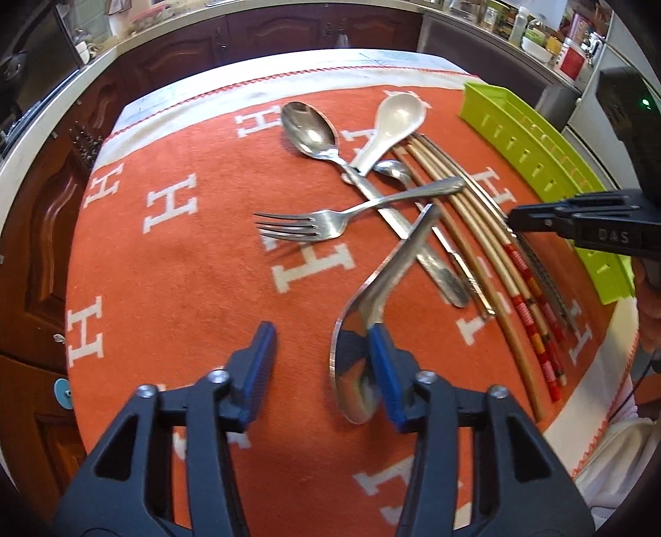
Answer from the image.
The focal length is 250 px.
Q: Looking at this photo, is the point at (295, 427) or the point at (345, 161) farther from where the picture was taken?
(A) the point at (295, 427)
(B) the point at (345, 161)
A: (B) the point at (345, 161)
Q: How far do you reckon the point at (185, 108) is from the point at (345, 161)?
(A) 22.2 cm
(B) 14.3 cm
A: (A) 22.2 cm
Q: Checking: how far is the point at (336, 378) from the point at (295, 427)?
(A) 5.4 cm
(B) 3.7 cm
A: (B) 3.7 cm
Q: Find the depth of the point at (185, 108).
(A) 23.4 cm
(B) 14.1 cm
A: (A) 23.4 cm
